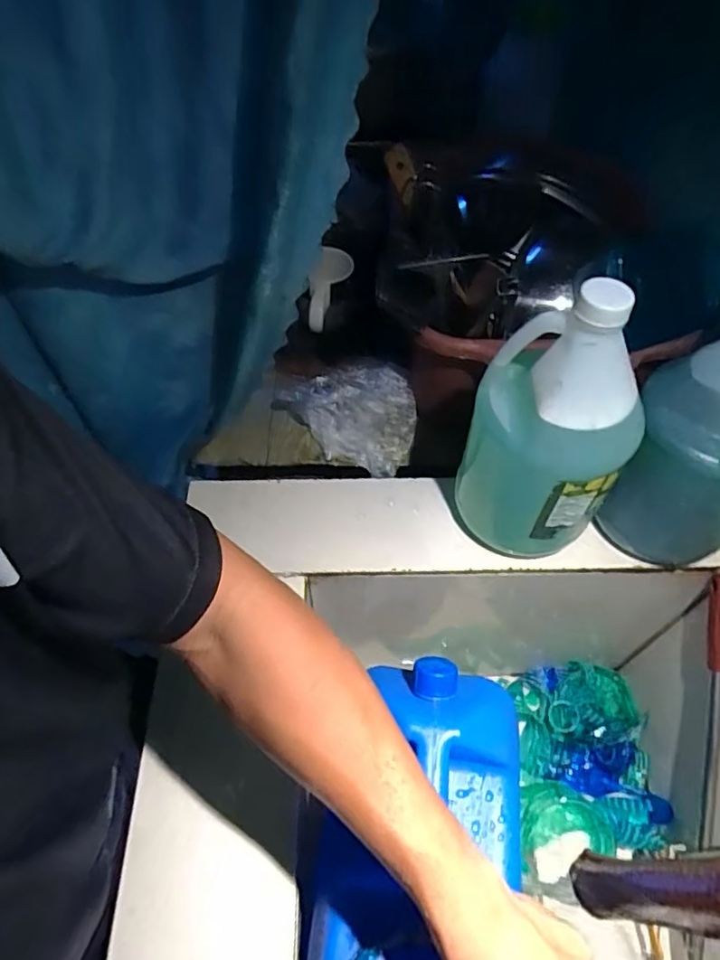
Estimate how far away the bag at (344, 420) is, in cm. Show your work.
Opposite edges: (273, 408), (416, 409)
Actual span ≈ 19.4 cm
Apparent span = √((416 - 273)² + (409 - 408)²) = 143 px
Focal length ≈ 580 px
Depth = focal length × actual span / apparent span = 580 × 19.4 / 143 = 78.7 cm
